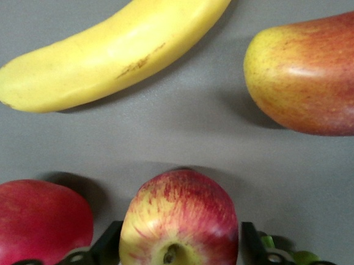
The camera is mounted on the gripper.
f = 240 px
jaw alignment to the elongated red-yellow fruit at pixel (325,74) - Right: 6.8 centimeters / up: 10.1 centimeters
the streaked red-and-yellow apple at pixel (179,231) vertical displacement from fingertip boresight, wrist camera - Up: 2.5 centimeters
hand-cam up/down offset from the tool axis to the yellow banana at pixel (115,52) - Up: 11.7 centimeters
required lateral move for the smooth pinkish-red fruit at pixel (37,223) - Left
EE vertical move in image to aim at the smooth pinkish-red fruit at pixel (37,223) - Up
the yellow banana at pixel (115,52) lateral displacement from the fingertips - Left: 3.4 centimeters
